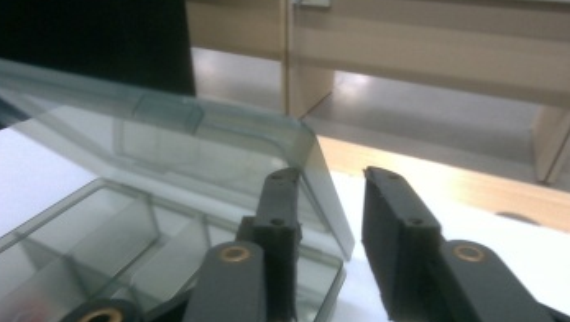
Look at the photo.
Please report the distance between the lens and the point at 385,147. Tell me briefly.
About 1680 mm.

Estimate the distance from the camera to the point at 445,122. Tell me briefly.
Roughly 1898 mm from the viewpoint.

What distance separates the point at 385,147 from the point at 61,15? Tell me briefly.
Around 1331 mm.

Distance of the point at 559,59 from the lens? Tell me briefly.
Around 1208 mm.

